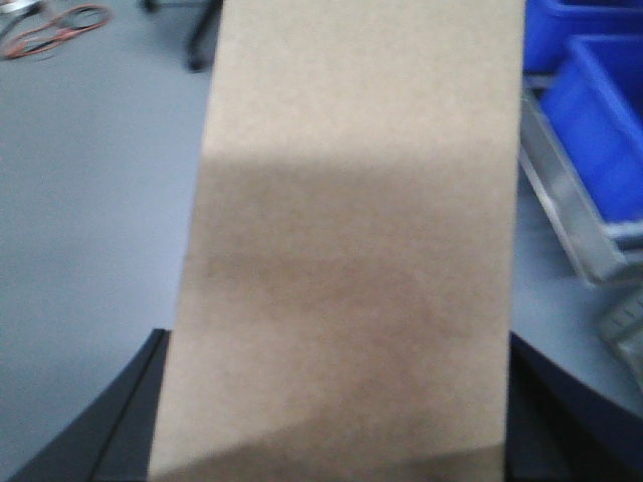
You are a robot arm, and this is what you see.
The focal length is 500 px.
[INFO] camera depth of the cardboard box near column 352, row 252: 3.4 inches
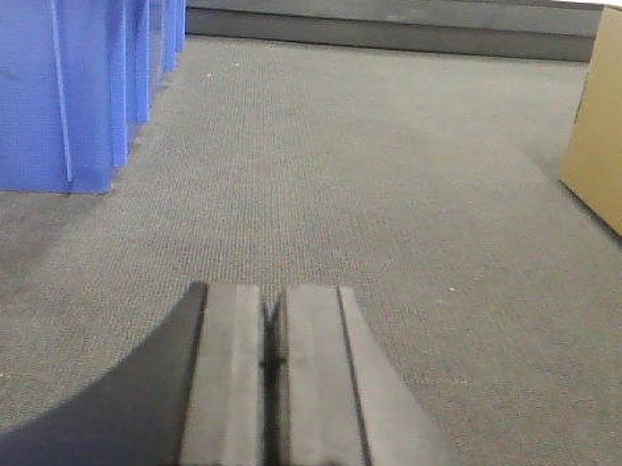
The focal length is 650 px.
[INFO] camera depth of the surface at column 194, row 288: 4.3 inches
